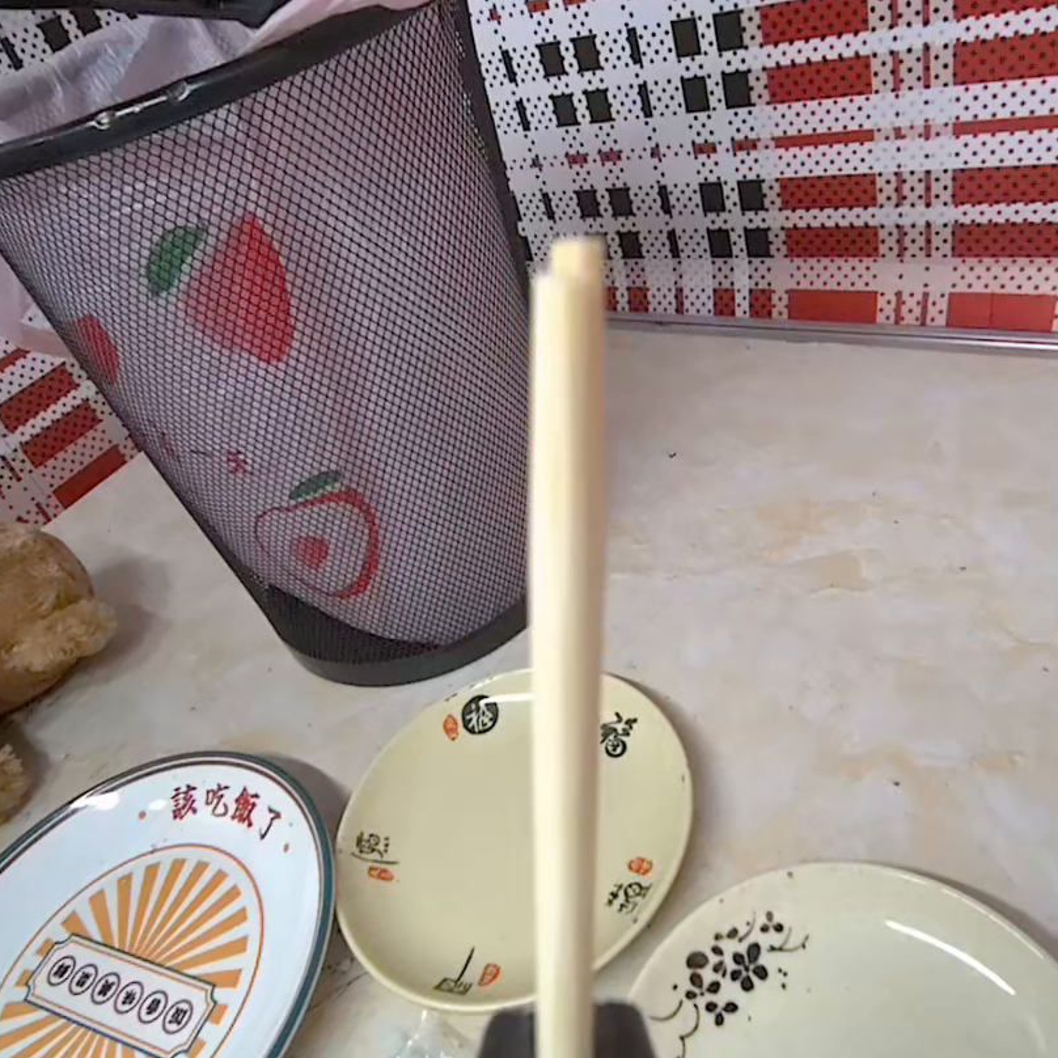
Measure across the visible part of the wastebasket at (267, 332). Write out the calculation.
Actual size: about 27.0 cm
Edge pixels: (186, 79), (381, 683)
Size in the image = sqrt((381 - 186)^2 + (683 - 79)^2) = 635 px
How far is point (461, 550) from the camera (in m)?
0.43
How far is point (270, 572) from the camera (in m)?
0.42
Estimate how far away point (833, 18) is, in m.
0.53
